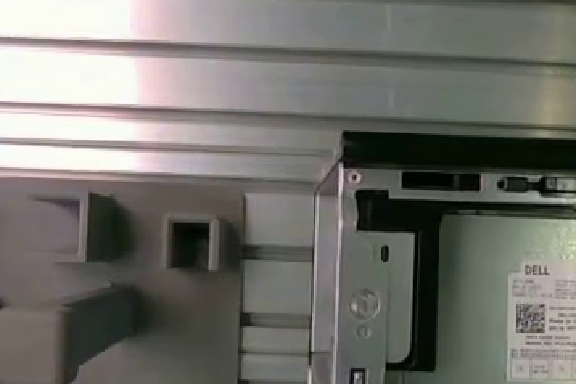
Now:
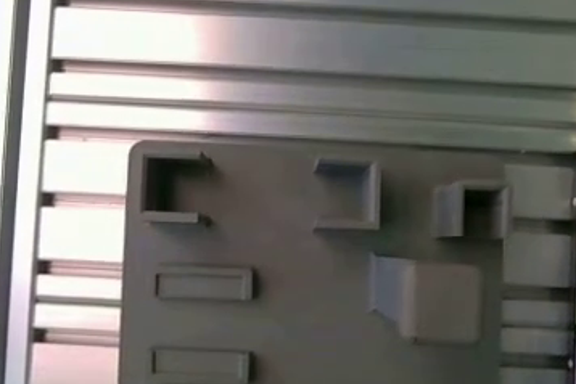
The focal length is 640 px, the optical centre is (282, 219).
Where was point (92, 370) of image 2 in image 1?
out of view
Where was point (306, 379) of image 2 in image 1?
out of view
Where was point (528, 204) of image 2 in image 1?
[269, 233]
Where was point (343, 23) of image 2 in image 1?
[87, 56]
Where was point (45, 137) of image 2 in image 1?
out of view
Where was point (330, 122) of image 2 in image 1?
[74, 154]
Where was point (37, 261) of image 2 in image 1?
out of view
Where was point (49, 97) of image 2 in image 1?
out of view
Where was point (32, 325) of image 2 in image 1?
out of view
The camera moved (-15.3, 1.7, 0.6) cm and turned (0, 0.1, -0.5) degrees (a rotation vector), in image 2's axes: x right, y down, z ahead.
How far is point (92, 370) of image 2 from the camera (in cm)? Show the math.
Same point in image 1: out of view, so can't triangulate
Depth ≈ 37.1 cm
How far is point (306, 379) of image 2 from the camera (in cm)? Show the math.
Same point in image 1: out of view, so can't triangulate
Depth ≈ 36.3 cm
